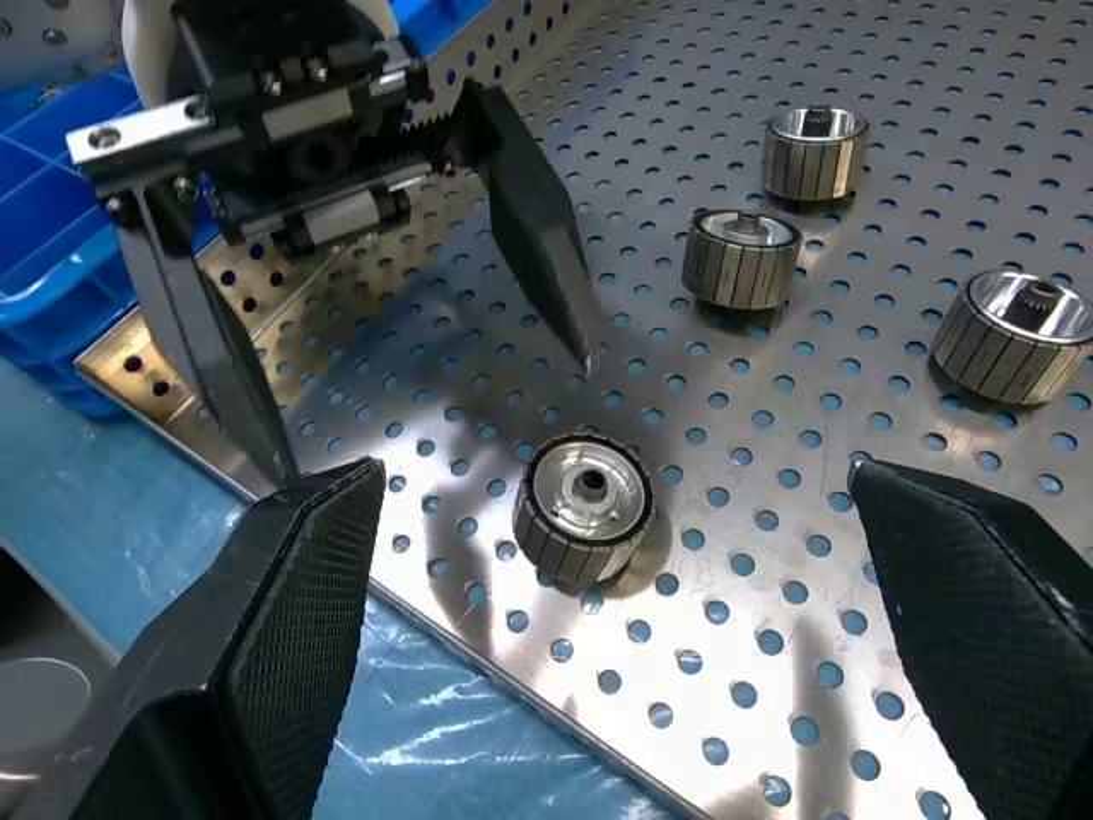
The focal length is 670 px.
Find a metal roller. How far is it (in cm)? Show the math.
Pixel: (1015, 333)
Opposite edges: (983, 395), (1045, 281)
Size in the image = sqrt((1045 - 983)^2 + (395 - 281)^2) = 130 px
Actual size ≈ 3.5 cm
Depth = focal length * actual size / size in the image = 670 * 3.5 / 130 = 18.0 cm
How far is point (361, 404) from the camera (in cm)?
23.5
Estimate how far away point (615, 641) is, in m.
0.171
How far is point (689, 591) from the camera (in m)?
0.175
